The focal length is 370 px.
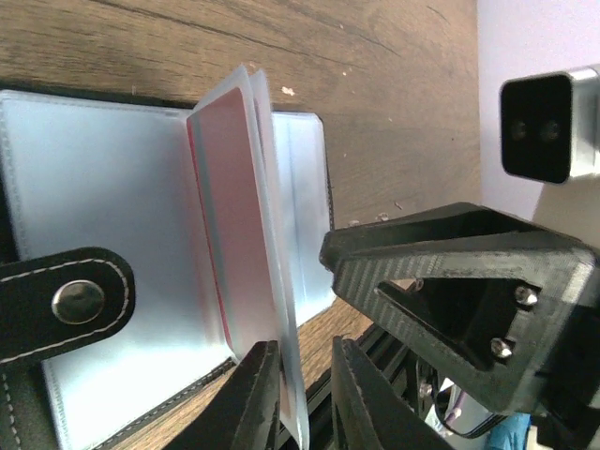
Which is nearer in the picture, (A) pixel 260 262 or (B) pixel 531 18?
(A) pixel 260 262

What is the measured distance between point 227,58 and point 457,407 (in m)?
0.441

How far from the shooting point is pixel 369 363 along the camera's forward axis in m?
0.077

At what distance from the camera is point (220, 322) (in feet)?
0.462

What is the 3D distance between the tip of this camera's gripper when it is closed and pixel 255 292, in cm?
2.4

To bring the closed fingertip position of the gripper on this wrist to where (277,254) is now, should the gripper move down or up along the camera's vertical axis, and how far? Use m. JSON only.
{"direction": "up", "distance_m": 0.028}

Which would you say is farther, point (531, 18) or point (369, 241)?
point (531, 18)

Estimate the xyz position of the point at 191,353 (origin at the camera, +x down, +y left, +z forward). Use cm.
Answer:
(4.5, 4.0, 13.0)

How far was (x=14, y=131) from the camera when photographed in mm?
84

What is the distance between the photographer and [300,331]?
0.631 feet

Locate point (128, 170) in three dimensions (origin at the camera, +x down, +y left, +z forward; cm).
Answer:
(-1.7, 5.2, 10.8)

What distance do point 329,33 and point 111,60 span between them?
0.137 meters

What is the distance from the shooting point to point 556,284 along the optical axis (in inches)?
4.59

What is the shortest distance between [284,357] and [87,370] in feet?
0.181

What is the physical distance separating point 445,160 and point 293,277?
0.304 meters

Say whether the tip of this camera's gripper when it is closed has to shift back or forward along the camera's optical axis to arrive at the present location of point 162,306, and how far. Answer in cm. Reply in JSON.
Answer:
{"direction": "forward", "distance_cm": 2.6}

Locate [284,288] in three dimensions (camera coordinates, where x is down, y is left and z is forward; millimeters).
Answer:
(15, 5, 89)

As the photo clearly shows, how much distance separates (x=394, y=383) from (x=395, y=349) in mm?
27

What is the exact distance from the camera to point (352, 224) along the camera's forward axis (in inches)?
9.32

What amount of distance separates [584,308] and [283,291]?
10.4 centimetres

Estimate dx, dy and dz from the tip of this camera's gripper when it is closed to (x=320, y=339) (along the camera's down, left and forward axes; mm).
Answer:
(29, -9, 114)

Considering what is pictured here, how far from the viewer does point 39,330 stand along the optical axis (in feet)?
0.246

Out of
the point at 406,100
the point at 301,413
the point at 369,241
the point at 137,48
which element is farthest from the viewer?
the point at 406,100

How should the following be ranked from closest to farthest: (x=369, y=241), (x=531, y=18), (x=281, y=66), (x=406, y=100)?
(x=369, y=241), (x=281, y=66), (x=406, y=100), (x=531, y=18)

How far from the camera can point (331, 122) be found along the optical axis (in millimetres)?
214

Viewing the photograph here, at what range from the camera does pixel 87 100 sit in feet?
0.327
